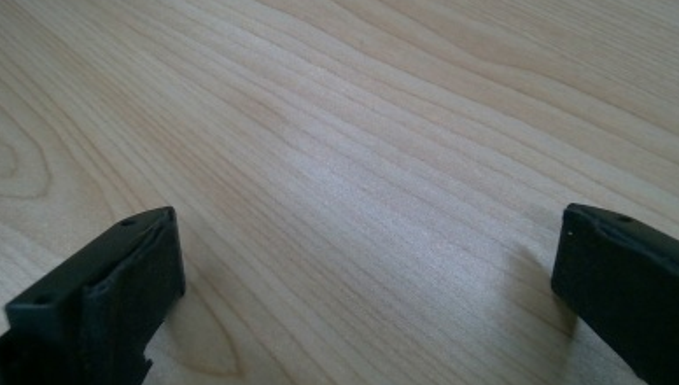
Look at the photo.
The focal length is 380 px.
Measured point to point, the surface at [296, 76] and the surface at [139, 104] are 5.1 cm apart.
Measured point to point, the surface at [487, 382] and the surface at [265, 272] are 5.8 cm apart.
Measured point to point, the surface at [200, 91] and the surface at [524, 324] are 11.5 cm apart.
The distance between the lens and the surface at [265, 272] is 9.6 cm.
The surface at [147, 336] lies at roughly 6.8 cm from the camera.
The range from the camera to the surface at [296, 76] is 12.6 cm.
